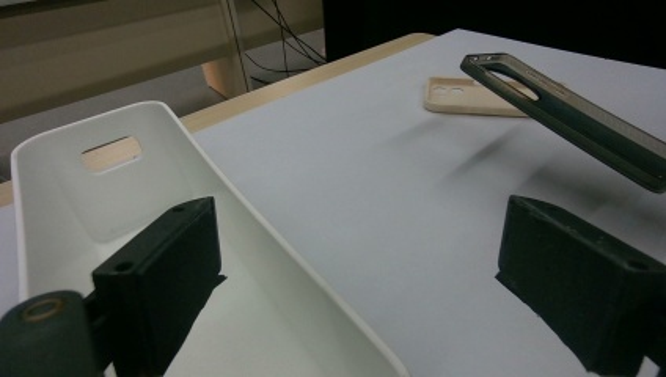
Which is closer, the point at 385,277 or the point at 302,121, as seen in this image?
the point at 385,277

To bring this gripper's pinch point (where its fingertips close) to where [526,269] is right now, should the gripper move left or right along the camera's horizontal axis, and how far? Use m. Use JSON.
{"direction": "right", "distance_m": 0.040}

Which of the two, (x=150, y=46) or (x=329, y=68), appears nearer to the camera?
(x=329, y=68)

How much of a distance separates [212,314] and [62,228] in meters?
0.115

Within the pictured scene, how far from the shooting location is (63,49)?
127.0cm

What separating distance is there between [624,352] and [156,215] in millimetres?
313

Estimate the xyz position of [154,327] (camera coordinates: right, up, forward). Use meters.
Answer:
(-0.034, -0.026, 0.065)

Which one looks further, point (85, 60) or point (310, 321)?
point (85, 60)

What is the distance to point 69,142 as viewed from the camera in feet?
0.782

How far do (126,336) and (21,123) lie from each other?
2.528 m

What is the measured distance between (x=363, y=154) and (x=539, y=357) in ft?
0.739

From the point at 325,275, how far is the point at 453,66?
409 mm

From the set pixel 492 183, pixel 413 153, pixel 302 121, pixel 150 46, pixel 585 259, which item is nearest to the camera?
pixel 585 259

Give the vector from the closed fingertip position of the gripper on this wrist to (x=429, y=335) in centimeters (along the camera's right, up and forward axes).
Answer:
(4.9, -8.1, 9.1)

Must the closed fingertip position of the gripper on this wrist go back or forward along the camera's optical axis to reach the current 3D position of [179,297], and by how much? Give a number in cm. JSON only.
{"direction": "back", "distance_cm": 4.0}

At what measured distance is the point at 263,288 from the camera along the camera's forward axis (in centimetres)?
23.3

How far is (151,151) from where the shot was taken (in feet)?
0.896

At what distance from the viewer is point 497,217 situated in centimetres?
27.4

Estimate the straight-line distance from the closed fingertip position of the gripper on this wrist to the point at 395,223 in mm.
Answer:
169

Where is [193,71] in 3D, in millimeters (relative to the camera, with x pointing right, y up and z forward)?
(-981, 830, 2401)

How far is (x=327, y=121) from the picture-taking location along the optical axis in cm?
41.2

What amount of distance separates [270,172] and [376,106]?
0.174 m

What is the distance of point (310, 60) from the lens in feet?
7.059

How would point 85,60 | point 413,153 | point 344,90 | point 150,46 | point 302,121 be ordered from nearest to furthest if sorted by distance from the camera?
1. point 413,153
2. point 302,121
3. point 344,90
4. point 85,60
5. point 150,46

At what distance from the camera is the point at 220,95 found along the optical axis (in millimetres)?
2075

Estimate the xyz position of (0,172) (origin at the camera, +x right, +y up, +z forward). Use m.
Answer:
(-1.601, 0.081, 1.634)

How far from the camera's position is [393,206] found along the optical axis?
0.292 meters
